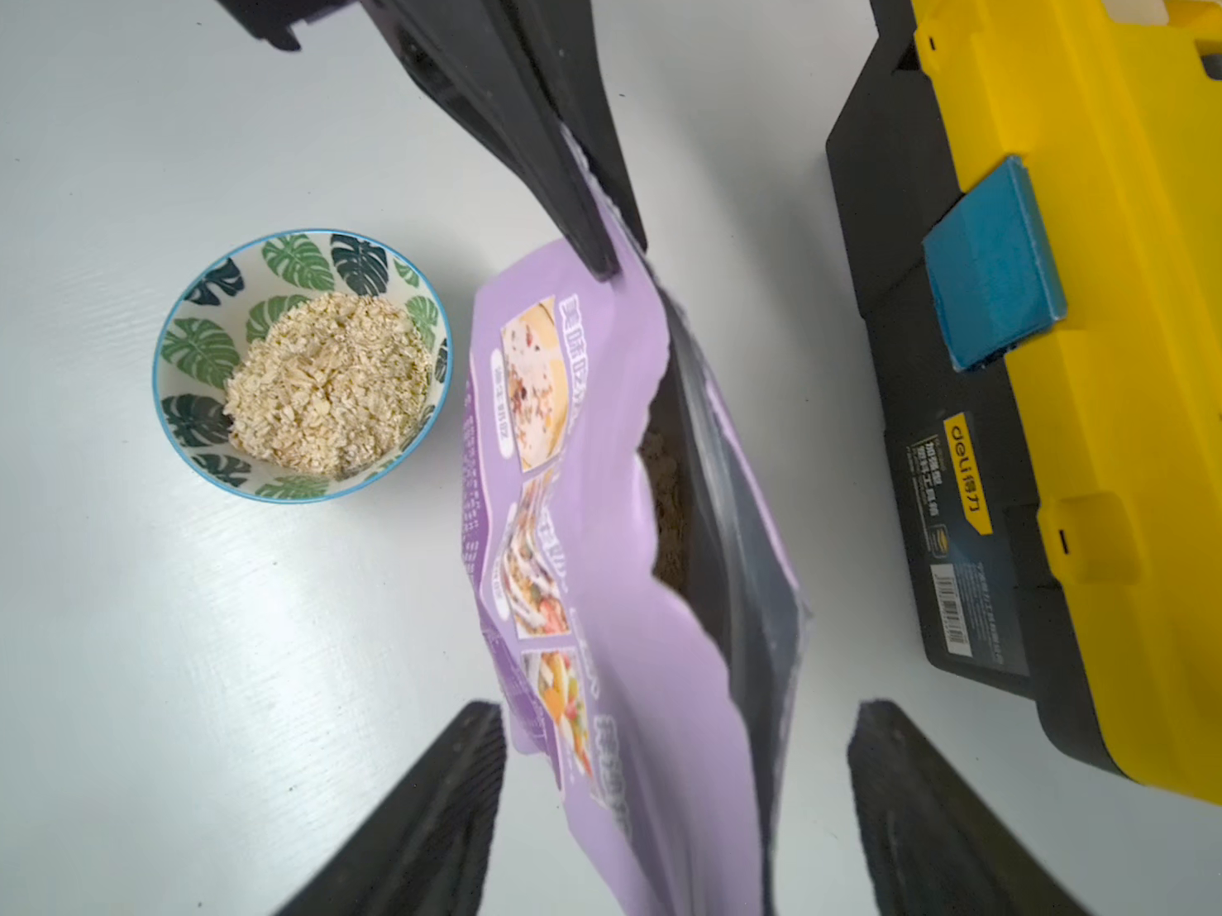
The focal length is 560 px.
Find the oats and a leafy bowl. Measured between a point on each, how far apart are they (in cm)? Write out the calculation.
Oats: pixel (328, 384), depth ~ 26.6 cm
Leafy bowl: pixel (198, 344), depth ~ 25.5 cm
Offset across the image ~ 5.6 cm
Depth offset = 26.6 - 25.5 = 1.1 cm
Total distance = sqrt(offset across the image**2 + depth offset**2) = sqrt(5.6**2 + 1.1**2) = 5.7 cm
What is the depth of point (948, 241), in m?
0.251
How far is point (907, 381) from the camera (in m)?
0.316
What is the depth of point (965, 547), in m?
0.273
